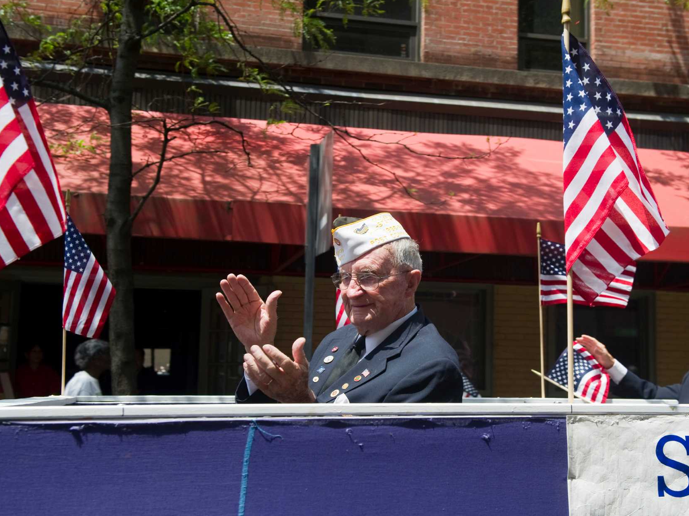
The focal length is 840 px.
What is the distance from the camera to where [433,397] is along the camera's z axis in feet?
9.17

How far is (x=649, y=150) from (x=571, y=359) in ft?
27.0

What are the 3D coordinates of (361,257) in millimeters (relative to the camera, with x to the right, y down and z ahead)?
(65, -2, 3252)

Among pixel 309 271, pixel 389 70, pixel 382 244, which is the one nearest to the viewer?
pixel 382 244

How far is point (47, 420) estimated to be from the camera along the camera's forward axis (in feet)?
7.43

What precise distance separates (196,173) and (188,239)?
3.52ft

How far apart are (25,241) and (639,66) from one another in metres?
9.29

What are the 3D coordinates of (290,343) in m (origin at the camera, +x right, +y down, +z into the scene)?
(-0.65, 1.03, 10.07)

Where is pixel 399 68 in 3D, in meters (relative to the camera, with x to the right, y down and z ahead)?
(0.67, -2.30, 10.16)

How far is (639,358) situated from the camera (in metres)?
10.9

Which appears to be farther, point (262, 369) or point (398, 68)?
point (398, 68)

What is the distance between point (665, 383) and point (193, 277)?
628 centimetres

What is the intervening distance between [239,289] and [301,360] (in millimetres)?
554

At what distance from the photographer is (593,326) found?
10951 mm

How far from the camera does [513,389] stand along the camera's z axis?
10419mm

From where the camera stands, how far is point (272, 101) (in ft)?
33.0

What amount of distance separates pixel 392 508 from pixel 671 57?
996cm

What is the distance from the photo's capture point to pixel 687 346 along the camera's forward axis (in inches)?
426

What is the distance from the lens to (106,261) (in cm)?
972

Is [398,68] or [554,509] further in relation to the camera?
[398,68]

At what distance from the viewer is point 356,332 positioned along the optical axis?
3650 millimetres

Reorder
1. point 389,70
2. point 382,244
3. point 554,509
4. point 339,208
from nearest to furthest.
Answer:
1. point 554,509
2. point 382,244
3. point 339,208
4. point 389,70

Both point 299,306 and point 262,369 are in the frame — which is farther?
point 299,306
